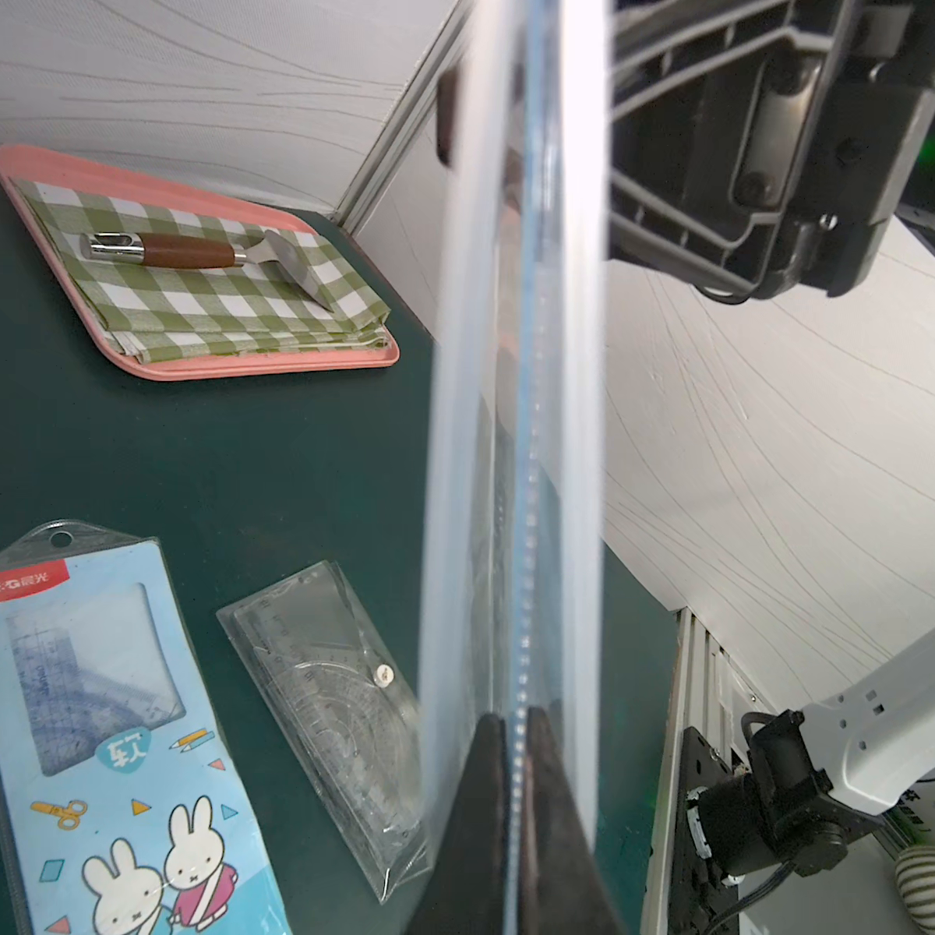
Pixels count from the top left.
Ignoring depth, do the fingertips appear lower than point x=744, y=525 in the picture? Yes
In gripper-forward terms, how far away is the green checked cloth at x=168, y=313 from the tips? 34.3 centimeters
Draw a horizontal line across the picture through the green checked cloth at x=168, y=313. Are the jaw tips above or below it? Below
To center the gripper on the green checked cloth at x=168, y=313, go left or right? Left
